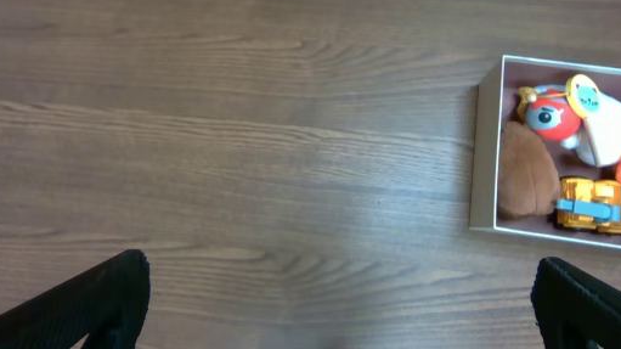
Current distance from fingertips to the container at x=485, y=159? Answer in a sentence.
The distance from the fingertips to the container at x=485, y=159 is 15.5 inches.
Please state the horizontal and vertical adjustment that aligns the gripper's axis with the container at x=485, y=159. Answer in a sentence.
The alignment correction needed for the container at x=485, y=159 in gripper coordinates is 6.4 inches right and 6.2 inches down.
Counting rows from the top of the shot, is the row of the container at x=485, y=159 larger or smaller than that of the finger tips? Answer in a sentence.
The row number is smaller for the container at x=485, y=159.
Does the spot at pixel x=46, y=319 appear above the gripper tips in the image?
No.
